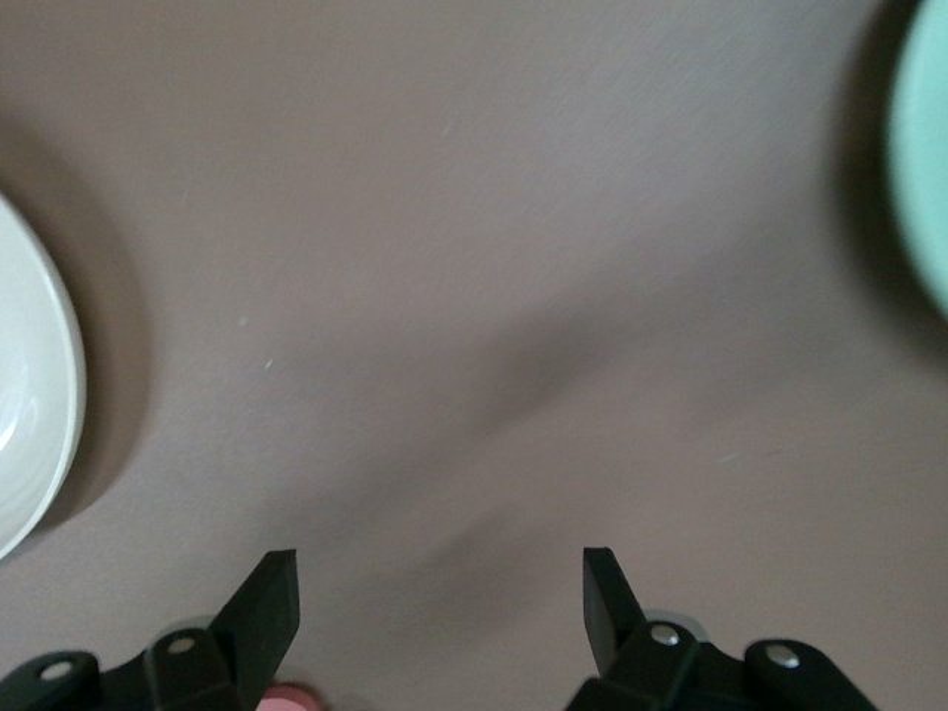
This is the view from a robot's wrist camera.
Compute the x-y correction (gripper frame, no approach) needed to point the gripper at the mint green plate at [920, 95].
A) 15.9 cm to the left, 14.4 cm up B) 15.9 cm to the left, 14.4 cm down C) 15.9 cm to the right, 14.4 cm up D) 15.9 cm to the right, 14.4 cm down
C) 15.9 cm to the right, 14.4 cm up
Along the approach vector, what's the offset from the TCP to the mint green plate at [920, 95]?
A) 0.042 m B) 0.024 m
A) 0.042 m
